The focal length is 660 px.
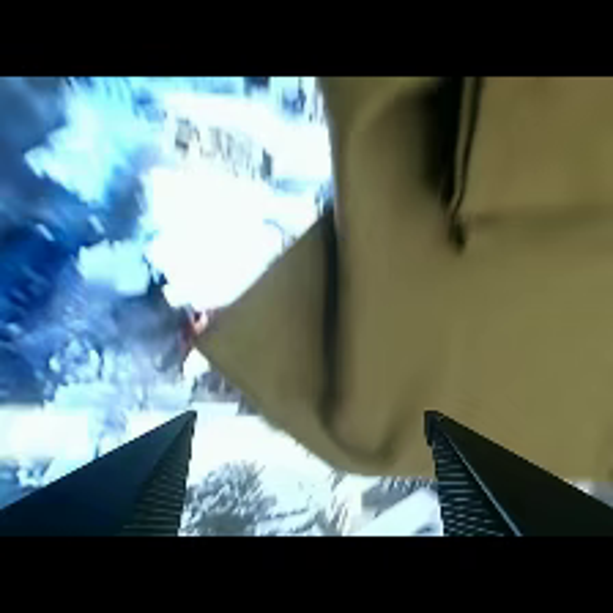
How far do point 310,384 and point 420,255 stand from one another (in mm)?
73

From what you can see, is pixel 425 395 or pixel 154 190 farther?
pixel 425 395

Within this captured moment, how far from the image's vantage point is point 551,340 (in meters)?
0.357

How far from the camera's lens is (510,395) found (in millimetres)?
347

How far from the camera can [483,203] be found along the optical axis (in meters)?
0.293

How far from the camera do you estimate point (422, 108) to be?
25.6 cm

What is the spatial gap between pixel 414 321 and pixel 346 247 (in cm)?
5.7

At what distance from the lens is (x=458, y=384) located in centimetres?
32.0

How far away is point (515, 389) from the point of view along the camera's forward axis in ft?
1.145

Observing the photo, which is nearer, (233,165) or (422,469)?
(233,165)

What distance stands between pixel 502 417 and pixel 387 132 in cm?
17.5

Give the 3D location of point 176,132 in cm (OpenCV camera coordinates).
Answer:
(-3.4, -5.7, 20.3)

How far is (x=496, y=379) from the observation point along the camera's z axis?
0.338 m

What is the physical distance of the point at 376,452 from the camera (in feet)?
0.971

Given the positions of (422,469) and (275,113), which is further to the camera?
(422,469)

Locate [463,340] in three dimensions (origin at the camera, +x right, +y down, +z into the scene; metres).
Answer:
(0.085, 0.011, 0.314)

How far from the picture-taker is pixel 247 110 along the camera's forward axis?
0.705 ft

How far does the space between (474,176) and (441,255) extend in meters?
0.037

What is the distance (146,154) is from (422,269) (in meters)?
0.135

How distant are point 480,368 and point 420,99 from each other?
13.9cm

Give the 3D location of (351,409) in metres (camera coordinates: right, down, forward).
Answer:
(0.028, 0.039, 0.279)
